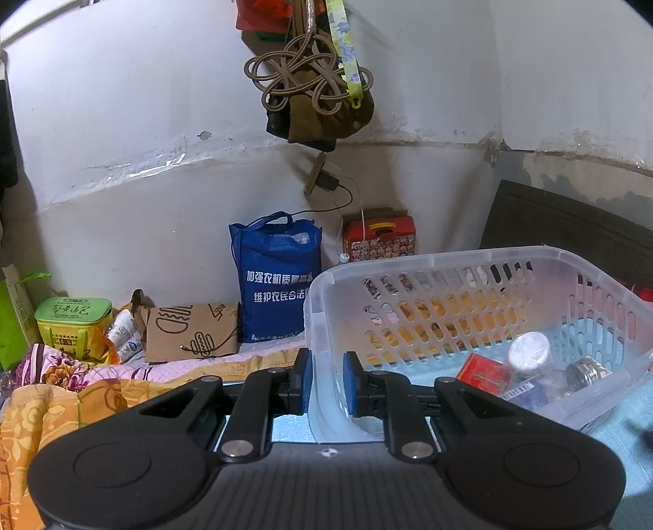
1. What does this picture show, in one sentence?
A black robot gripper faces a plastic basket holding a few small items, with bags and packages lined up along a scuffed white wall.
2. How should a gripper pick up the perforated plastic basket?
Grip its rim and keep it level
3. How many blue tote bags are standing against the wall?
One
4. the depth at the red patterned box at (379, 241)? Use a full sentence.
The camera sees the red patterned box at (379, 241) at a depth of 41.6 inches.
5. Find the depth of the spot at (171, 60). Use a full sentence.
As far as I can tell, the spot at (171, 60) is 24.6 inches from the camera.
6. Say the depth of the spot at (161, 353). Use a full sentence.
Measured from the camera, the spot at (161, 353) is 33.3 inches away.
